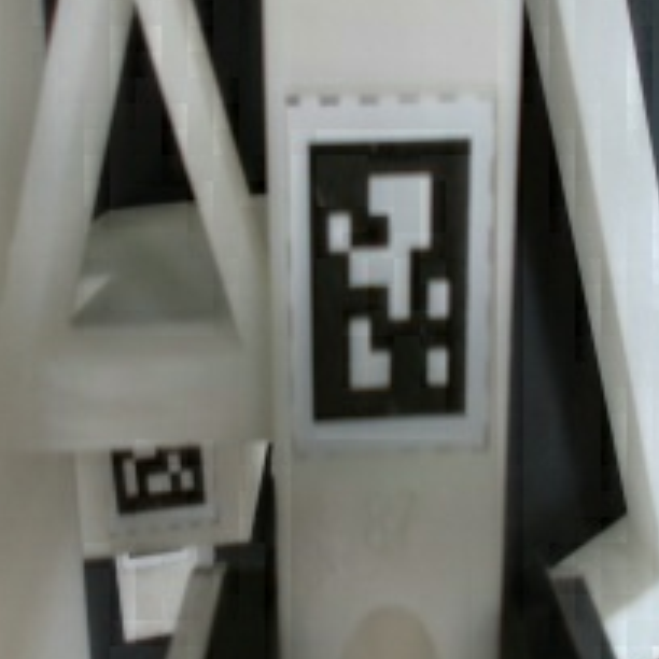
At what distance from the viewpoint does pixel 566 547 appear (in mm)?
228

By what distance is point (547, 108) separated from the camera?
0.651ft

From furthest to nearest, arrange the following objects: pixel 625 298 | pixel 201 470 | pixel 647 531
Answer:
pixel 647 531, pixel 625 298, pixel 201 470

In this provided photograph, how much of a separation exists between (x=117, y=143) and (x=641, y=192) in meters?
0.194

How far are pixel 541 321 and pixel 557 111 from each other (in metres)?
0.050

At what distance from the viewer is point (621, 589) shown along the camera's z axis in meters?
0.201

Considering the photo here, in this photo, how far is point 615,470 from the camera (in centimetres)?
22.2

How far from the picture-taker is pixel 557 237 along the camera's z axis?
0.207 m

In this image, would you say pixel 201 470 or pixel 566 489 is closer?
pixel 201 470

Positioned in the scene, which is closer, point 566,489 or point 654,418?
point 654,418

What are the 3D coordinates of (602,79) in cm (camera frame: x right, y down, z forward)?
(9.1, -4.7, 16.8)

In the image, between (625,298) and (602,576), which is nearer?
(625,298)

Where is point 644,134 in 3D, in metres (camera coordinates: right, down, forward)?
(0.107, -0.037, 0.170)

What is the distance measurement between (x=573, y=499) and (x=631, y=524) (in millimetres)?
23

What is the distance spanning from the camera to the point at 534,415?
0.219m

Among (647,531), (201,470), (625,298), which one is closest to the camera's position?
(201,470)

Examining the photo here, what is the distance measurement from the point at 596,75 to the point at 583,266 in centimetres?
5.1

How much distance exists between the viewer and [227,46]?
0.198 metres

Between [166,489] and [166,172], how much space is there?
0.352ft

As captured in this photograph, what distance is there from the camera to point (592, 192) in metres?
0.175

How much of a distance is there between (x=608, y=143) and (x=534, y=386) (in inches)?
2.67

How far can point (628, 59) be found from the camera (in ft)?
0.547

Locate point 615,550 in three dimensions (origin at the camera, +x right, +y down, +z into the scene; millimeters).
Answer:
(122, 53, 214)
